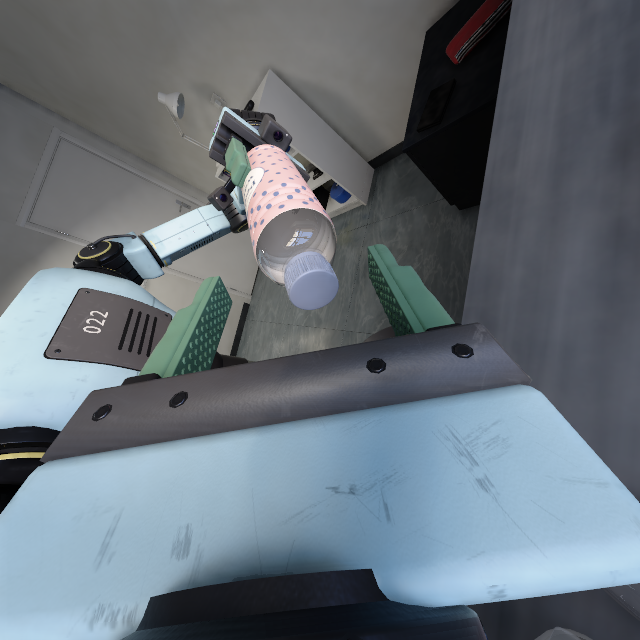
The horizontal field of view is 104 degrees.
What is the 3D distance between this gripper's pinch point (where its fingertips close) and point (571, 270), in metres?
0.30

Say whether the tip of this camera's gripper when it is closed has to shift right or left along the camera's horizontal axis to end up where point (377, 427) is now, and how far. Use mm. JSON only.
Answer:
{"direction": "right", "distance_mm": 25}

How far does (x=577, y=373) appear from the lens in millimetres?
239

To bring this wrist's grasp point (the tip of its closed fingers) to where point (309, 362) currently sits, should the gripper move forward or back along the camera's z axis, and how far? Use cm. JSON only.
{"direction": "back", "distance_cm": 8.4}

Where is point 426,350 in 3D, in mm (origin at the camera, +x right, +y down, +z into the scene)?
(26, 8, 62)

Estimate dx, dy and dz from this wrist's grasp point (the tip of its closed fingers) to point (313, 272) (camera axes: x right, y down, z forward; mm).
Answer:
(11, 0, -13)

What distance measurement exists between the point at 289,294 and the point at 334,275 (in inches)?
1.11

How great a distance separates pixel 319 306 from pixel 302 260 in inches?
1.22

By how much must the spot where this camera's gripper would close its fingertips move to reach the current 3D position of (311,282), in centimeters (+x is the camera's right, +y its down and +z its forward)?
(0.9, 0.5, -0.8)

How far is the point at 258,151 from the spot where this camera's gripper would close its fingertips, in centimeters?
17.1

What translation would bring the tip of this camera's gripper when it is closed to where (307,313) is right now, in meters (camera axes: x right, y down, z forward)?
(-0.093, -0.029, 2.001)

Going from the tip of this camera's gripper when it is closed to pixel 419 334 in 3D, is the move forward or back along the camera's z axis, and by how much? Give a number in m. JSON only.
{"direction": "back", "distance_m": 0.084}

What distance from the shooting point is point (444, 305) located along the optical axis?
123.6 cm

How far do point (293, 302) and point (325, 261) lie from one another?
0.03 meters

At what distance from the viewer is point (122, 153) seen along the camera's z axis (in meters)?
2.40

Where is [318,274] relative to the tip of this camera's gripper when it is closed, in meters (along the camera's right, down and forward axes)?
(0.013, 0.001, -0.011)

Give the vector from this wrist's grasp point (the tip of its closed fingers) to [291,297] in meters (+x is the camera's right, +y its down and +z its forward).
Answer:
(-0.002, 0.013, -0.004)

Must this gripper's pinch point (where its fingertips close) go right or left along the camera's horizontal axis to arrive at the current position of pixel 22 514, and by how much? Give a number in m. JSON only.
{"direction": "left", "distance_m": 0.043}

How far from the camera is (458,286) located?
3.958ft

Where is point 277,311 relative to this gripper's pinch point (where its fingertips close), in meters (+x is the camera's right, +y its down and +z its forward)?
(-0.426, -0.062, 2.437)
